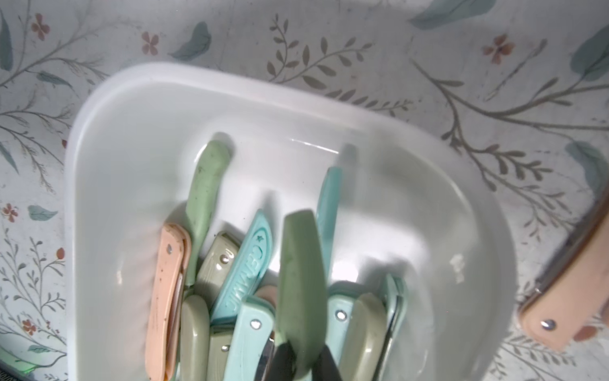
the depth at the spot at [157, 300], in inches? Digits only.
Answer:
6.2
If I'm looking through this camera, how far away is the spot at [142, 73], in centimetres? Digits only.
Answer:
9.1
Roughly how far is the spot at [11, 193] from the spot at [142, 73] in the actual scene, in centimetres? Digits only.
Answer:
22.0
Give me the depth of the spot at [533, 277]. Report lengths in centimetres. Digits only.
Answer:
13.1
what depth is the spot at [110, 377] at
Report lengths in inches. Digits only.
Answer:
6.1
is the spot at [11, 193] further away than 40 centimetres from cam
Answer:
no
